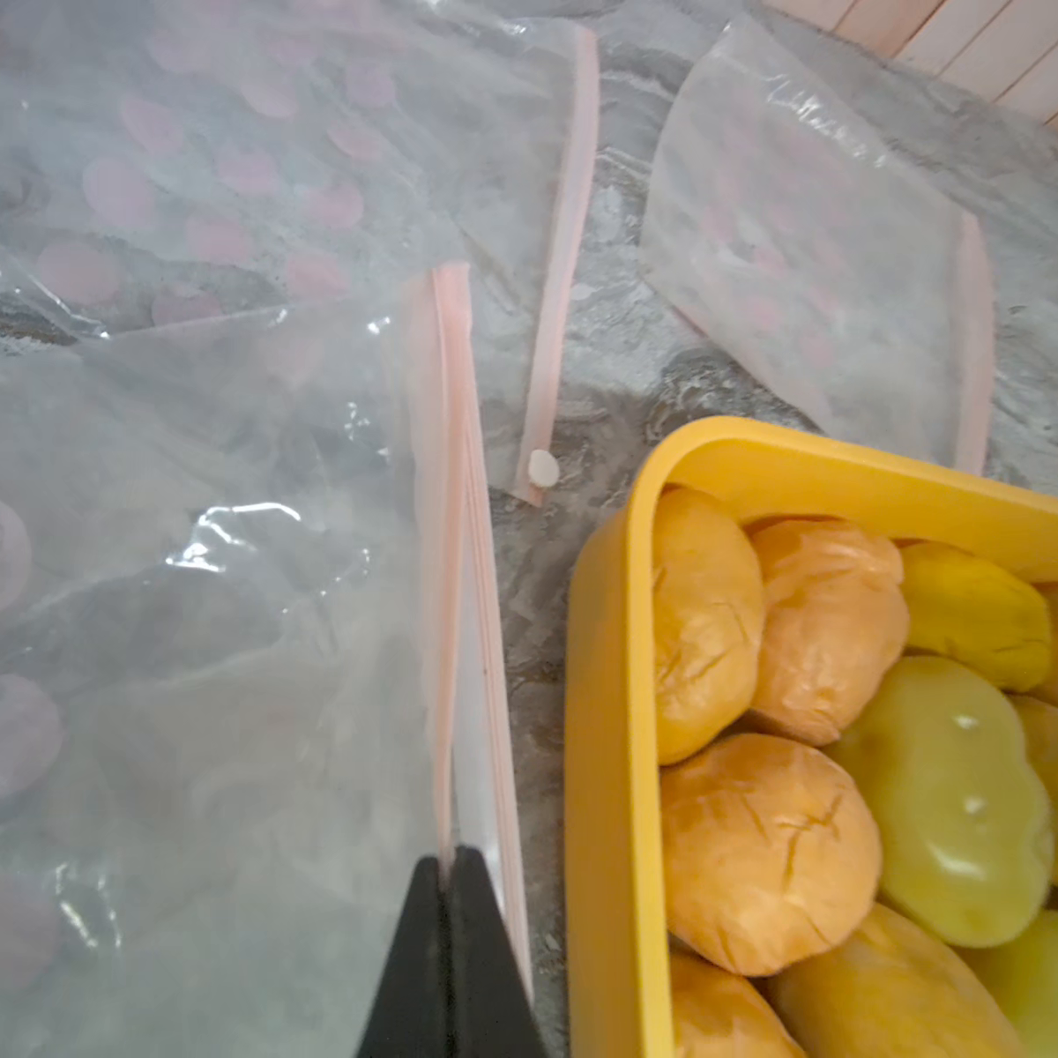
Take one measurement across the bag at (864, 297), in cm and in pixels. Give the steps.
Actual size ≈ 25.1 cm
Endpoints: (666, 121), (990, 410)
Size in the image = √((990 - 666)² + (410 - 121)²) = 434 px
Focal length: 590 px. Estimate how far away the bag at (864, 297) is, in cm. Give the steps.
Depth = focal length · actual size / size in the image = 590 · 25.1 / 434 = 34.1 cm
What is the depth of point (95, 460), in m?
0.198
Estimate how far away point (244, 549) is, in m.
0.205
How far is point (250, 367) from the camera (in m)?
0.225
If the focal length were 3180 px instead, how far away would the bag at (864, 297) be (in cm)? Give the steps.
Depth = focal length · actual size / size in the image = 3180 · 25.1 / 434 = 183.9 cm
